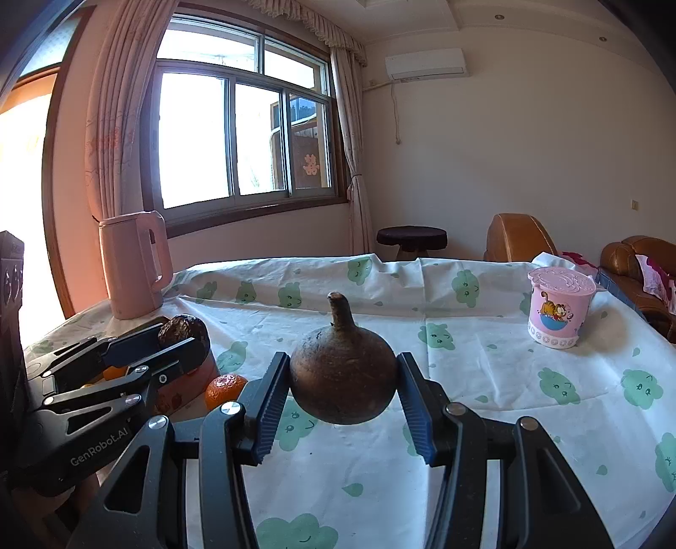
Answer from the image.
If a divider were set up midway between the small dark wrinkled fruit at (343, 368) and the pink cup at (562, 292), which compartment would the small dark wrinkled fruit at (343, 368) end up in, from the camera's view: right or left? Left
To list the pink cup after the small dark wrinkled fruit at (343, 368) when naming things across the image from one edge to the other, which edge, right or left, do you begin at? Left
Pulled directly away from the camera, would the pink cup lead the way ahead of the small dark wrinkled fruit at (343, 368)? Yes
